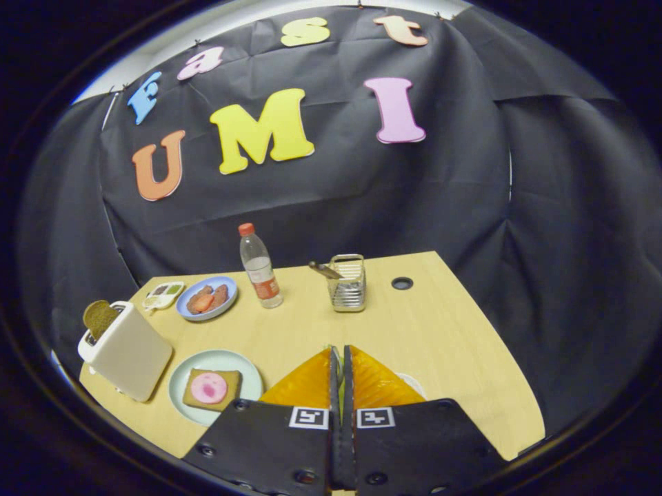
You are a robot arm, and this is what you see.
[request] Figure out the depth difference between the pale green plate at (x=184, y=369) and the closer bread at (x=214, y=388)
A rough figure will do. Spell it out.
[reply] Forty-five millimetres
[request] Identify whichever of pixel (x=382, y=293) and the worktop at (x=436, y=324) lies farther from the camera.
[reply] Pixel (x=382, y=293)
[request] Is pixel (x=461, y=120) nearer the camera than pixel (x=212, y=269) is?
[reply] Yes
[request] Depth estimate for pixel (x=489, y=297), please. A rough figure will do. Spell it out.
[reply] Eight hundred twenty-four millimetres
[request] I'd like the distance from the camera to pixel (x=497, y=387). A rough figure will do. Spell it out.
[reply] Two hundred three millimetres
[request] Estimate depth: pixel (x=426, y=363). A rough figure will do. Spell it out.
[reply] Three hundred seven millimetres
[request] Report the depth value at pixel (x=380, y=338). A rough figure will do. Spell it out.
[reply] Three hundred ninety-three millimetres
